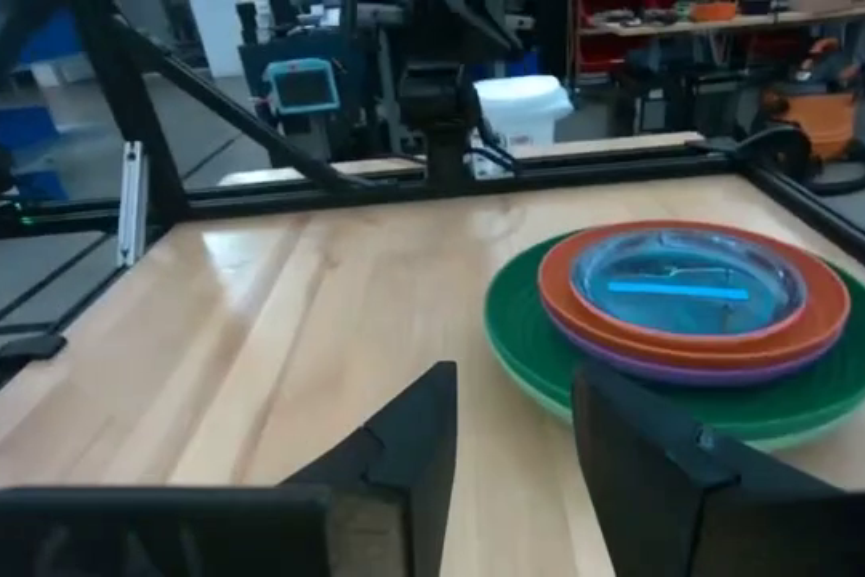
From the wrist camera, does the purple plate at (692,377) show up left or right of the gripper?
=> right
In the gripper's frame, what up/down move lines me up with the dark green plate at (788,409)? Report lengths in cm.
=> down by 9.1 cm
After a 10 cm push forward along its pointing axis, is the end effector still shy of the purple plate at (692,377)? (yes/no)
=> yes
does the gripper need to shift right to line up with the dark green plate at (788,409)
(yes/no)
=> yes
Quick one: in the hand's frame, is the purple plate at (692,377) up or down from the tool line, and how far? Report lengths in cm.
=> down by 8.8 cm
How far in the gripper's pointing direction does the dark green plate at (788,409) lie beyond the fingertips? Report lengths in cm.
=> about 12.7 cm
